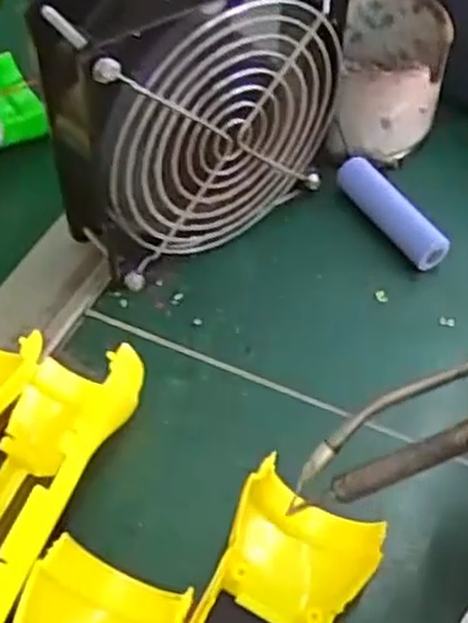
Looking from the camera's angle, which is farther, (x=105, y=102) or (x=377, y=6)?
(x=377, y=6)

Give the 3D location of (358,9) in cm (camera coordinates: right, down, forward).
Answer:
(6.5, -15.8, 41.9)

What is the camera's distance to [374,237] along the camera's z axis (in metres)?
0.371

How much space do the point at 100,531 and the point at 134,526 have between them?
0.041ft

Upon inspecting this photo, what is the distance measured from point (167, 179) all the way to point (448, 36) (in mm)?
166

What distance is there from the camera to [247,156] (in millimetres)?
331

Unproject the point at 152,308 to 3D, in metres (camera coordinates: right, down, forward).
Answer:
(-0.035, -0.001, 0.342)

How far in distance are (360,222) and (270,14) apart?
0.392 feet

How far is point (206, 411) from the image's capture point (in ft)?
1.022

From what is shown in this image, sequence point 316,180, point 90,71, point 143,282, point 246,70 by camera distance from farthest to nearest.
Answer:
point 316,180 → point 143,282 → point 246,70 → point 90,71

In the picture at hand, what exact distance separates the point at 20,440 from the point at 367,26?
0.933 ft

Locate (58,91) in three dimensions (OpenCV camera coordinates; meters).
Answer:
(-0.067, -0.084, 0.310)

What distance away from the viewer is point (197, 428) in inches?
12.02

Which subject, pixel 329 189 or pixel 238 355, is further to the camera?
pixel 329 189

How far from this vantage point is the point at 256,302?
1.135ft

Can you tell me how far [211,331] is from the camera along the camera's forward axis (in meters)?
0.336

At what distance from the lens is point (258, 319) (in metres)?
0.340

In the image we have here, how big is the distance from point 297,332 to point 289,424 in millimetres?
49

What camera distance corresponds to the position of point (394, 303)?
34.9 centimetres

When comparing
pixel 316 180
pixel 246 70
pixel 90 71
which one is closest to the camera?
pixel 90 71

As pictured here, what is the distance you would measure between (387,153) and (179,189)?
0.414 feet

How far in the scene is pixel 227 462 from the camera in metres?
0.298
